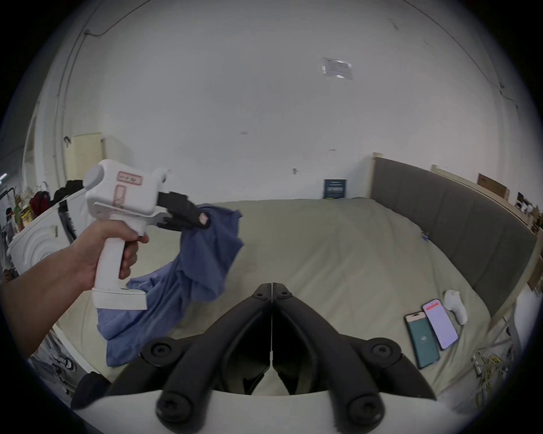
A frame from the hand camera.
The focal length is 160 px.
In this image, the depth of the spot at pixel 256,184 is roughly 113 centimetres.
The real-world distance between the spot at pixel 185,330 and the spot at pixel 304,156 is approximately 111 centimetres.
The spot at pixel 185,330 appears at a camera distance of 28 centimetres.
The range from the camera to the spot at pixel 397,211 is 73 centimetres.
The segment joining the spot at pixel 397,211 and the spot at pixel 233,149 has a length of 111 centimetres.
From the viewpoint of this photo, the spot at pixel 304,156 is 104 centimetres away.
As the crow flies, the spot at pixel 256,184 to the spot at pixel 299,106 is 62 centimetres.
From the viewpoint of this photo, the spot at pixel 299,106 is 90 centimetres away.
